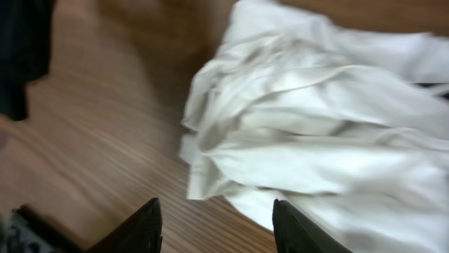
> Would the part of the dark garment near (25, 14) survive a crop that discards the right half of the image?
yes
> If air were blown at the white garment near (323, 83) from the photo's middle outward, which way would the white garment near (323, 83) be pushed, right or left?
right
